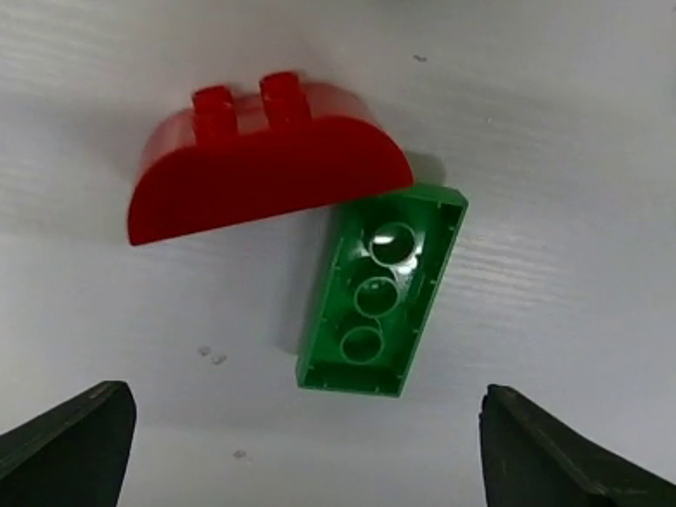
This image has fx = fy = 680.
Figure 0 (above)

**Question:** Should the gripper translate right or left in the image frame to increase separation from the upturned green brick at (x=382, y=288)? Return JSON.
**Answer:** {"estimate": "left"}

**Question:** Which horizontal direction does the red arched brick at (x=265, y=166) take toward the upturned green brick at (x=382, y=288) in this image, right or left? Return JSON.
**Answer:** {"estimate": "right"}

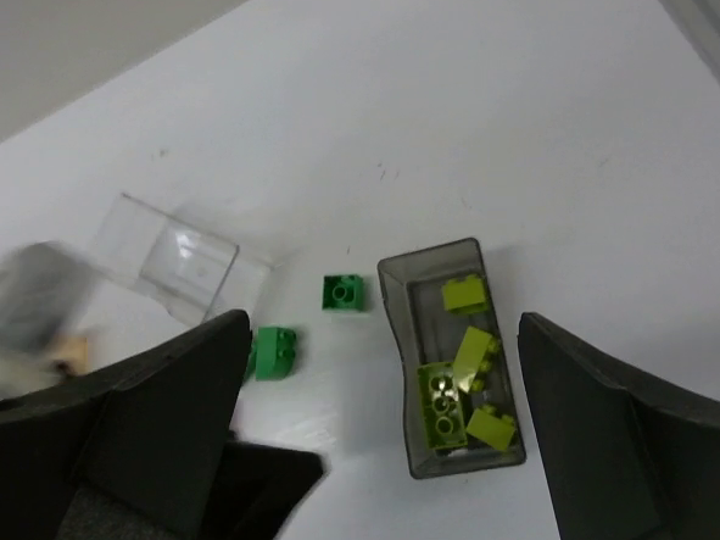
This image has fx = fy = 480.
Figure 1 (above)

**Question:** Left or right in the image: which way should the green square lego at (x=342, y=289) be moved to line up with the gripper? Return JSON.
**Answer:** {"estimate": "right"}

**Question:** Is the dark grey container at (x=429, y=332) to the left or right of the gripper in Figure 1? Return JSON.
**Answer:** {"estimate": "right"}

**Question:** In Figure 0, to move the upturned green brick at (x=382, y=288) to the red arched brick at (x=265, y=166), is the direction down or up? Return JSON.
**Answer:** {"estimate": "up"}

